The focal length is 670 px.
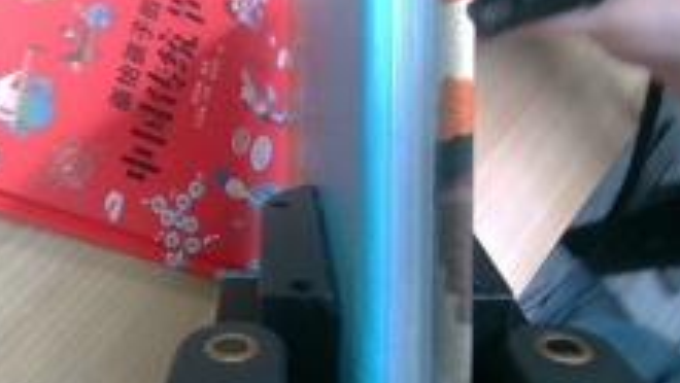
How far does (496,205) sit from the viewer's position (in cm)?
43.1

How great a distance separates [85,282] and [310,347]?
0.237 m

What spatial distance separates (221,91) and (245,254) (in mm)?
80

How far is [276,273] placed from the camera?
0.086 meters

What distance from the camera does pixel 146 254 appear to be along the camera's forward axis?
0.970ft

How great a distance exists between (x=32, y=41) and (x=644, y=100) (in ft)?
1.414

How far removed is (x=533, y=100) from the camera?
0.457 m

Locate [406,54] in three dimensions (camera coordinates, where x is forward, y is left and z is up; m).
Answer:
(0.071, -0.007, 0.014)

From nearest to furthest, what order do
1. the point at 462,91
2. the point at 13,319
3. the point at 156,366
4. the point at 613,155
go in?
the point at 462,91 < the point at 13,319 < the point at 156,366 < the point at 613,155

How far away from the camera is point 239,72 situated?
32.9 cm

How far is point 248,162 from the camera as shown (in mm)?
328

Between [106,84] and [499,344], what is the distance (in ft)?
0.835

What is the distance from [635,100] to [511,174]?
142 millimetres

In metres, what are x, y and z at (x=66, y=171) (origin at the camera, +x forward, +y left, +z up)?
(0.280, 0.117, 0.009)

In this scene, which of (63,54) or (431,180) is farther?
(63,54)

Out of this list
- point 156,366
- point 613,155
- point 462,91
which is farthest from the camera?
point 613,155

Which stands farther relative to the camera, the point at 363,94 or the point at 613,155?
the point at 613,155

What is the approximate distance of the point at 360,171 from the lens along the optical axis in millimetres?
73

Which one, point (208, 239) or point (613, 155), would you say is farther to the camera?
point (613, 155)

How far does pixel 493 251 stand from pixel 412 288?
370 mm

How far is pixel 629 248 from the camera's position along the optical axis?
1.739 ft

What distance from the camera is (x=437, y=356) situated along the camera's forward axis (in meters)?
0.069

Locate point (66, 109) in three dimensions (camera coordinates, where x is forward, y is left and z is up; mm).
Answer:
(282, 118, 35)
